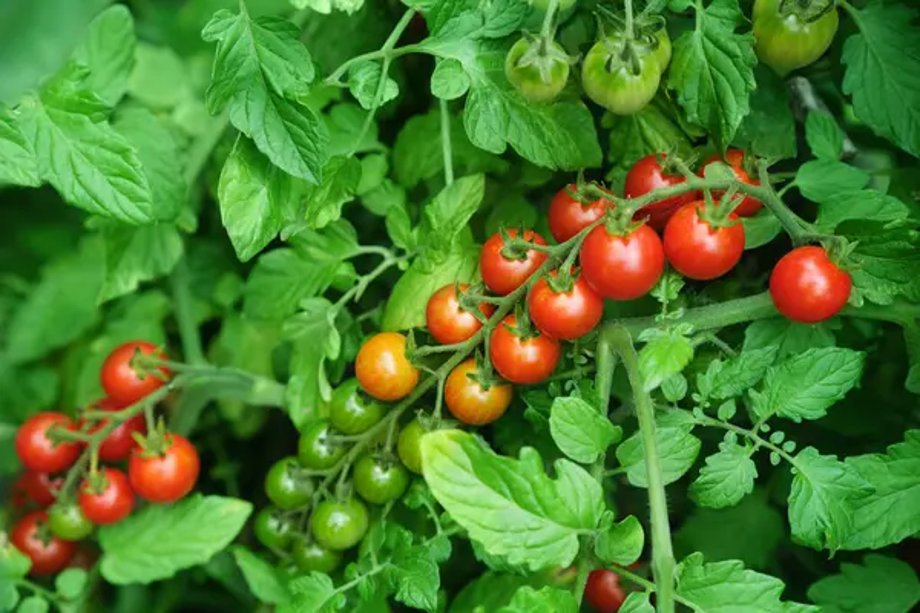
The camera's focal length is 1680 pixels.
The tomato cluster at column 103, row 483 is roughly 7.0cm across.
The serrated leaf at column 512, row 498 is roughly 3.5cm across.
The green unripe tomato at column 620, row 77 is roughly 2.7cm across.
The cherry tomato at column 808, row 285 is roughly 2.6cm across.
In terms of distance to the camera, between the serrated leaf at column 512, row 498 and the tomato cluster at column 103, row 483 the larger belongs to the tomato cluster.
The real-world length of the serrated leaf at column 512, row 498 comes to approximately 6.0cm.
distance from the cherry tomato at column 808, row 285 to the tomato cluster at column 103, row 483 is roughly 30.4cm
